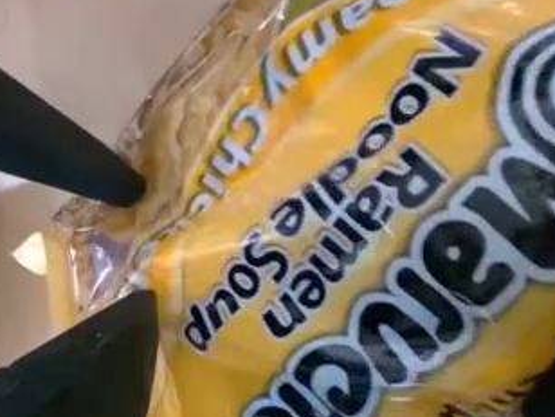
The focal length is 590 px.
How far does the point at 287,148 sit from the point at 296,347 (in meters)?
0.033

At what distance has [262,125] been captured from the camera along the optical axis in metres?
0.110

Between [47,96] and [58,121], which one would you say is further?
[47,96]

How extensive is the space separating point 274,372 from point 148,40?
0.430 ft

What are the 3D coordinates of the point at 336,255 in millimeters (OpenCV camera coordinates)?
(9, 7, 90)

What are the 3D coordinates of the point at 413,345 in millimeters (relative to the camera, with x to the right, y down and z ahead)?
(19, 20, 84)

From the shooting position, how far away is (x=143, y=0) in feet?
0.643

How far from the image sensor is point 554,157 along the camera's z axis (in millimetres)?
75

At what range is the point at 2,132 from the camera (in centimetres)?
13.2

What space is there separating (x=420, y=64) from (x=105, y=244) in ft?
0.291

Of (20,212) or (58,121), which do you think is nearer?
(58,121)

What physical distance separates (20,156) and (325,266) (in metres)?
0.082

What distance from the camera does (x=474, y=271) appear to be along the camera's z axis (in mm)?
81

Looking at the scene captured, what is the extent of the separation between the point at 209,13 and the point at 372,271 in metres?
0.116

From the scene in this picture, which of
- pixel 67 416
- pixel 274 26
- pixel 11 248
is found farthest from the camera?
pixel 11 248

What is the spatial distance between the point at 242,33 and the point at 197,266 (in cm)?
5.5

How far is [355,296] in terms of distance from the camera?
3.46 inches

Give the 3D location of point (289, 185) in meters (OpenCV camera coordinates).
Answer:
(0.002, -0.004, 0.098)

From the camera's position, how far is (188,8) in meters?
0.181

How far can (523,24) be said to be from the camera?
8.2 centimetres

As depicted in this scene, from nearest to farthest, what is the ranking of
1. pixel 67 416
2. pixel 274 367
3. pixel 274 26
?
1. pixel 67 416
2. pixel 274 367
3. pixel 274 26

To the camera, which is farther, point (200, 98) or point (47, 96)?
point (47, 96)

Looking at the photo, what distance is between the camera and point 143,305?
0.094m
